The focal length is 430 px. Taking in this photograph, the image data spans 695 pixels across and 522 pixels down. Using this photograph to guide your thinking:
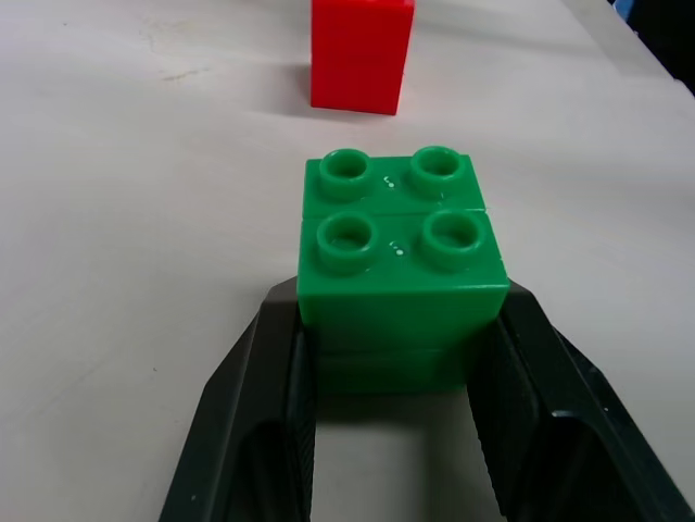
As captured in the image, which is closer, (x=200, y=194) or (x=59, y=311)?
(x=59, y=311)

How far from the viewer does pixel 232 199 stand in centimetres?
12.3

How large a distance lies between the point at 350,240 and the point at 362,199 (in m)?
0.01

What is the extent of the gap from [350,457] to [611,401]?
0.146ft

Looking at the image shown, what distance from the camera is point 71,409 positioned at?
3.36 inches

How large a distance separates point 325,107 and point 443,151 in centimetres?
8.3

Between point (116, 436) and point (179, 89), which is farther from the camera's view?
point (179, 89)

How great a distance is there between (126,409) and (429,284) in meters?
0.07

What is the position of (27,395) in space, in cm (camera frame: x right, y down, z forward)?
(-6.5, 2.7, 8.7)

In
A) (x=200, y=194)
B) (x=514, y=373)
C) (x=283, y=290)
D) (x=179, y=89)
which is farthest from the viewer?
(x=179, y=89)

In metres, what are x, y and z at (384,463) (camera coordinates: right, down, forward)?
(0.007, 0.037, 0.079)

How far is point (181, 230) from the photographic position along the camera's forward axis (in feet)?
0.38

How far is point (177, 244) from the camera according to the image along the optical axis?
0.11m

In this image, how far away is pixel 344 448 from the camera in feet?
0.26

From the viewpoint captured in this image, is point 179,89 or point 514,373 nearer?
point 514,373

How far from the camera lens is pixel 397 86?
14.9cm

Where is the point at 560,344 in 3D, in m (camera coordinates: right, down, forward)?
(0.034, 0.013, 0.067)

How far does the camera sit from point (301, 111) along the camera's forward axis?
6.00 inches

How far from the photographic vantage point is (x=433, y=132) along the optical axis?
149 mm

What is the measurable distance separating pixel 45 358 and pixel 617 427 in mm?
109

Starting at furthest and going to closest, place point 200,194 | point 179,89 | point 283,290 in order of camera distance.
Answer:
point 179,89 > point 200,194 > point 283,290

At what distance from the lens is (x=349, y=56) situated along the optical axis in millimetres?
141
